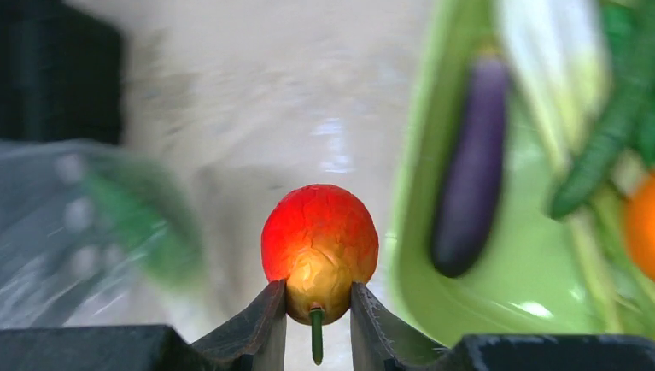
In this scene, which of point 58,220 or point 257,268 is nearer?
point 58,220

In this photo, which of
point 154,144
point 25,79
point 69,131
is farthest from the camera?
point 154,144

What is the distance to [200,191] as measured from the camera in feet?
1.50

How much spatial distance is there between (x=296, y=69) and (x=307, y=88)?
26 mm

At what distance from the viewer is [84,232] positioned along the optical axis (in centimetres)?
30.7

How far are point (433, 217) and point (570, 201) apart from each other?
0.09 m

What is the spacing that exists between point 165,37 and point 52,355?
0.53 meters

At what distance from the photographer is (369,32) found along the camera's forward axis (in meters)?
0.36

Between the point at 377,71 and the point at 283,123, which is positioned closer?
the point at 377,71

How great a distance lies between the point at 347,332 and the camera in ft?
1.22

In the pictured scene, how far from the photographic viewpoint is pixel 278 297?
0.12m

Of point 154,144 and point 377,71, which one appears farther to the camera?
point 154,144

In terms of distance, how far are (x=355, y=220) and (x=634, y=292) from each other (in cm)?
24.3

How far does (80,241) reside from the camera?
30.5 cm

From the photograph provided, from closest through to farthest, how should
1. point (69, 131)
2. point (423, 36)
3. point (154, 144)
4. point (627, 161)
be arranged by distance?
point (627, 161) → point (423, 36) → point (69, 131) → point (154, 144)

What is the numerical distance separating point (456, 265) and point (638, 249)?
0.11 metres

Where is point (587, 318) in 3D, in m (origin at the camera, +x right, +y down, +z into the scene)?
(0.199, 0.101, 0.278)

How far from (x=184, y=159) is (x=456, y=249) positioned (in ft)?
1.13

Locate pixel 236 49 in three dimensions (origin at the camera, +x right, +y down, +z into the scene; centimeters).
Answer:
(-10.5, -15.8, 43.3)

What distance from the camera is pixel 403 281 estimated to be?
0.28 m

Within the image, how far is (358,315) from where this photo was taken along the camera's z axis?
104 mm

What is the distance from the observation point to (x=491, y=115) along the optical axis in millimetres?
280

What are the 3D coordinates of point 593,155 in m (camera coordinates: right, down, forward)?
(0.164, -0.019, 0.228)
